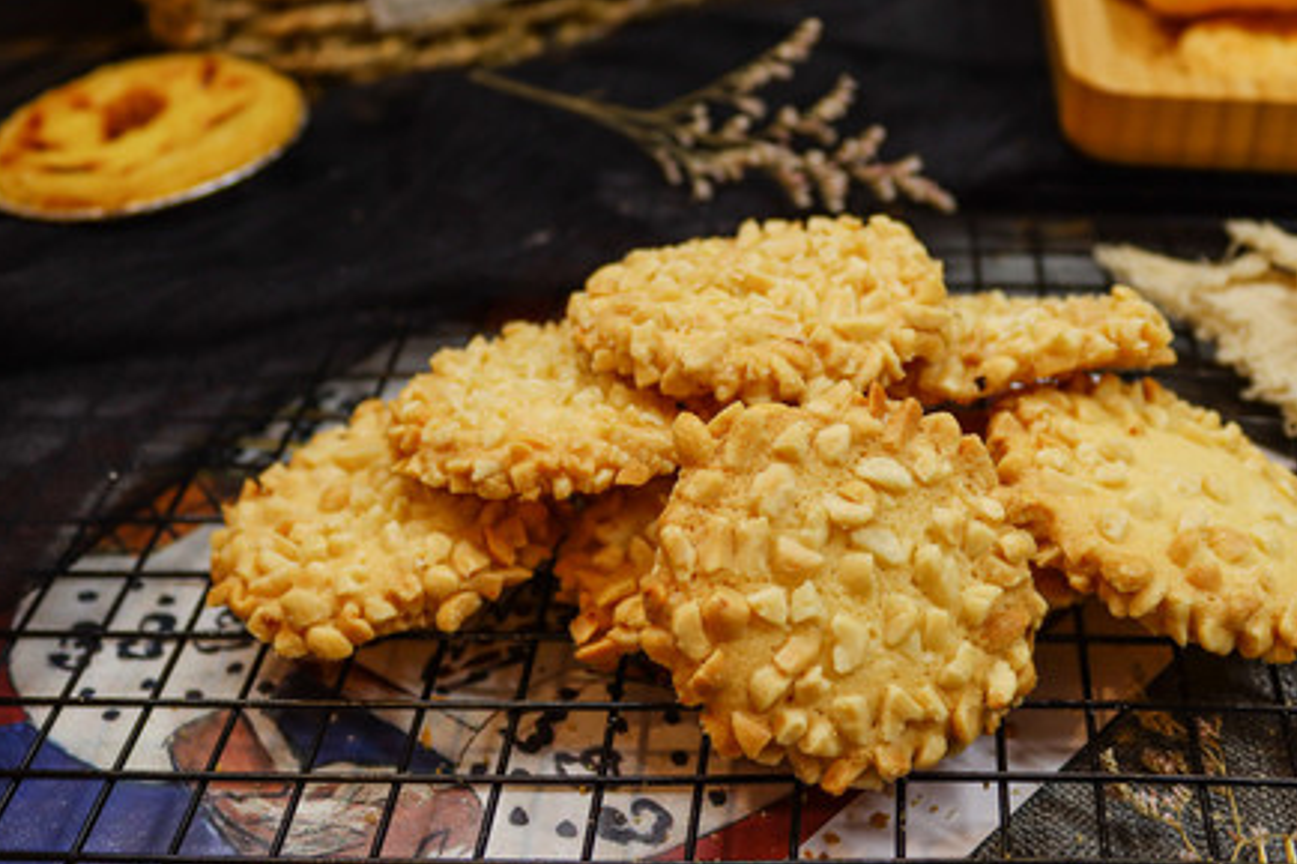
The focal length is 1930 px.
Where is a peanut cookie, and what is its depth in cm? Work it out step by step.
Position in the image: (841, 587)
Endpoints: (691, 417), (972, 739)
Span in pixels = sqrt((972 - 691)^2 + (739 - 417)^2) = 427 px
True span ≈ 6.5 cm
Distance from the camera = focal length * true span / span in pixels = 1930 * 6.5 / 427 = 29.4 cm
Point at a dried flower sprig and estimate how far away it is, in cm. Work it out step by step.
Position in the image: (754, 133)
Endpoints: (473, 73), (951, 198)
Span in pixels = sqrt((951 - 473)^2 + (198 - 73)^2) = 494 px
True span ≈ 11.3 cm
Distance from the camera = focal length * true span / span in pixels = 1930 * 11.3 / 494 = 44.1 cm
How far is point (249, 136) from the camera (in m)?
0.430
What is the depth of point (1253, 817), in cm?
30.8
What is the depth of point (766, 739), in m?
0.288
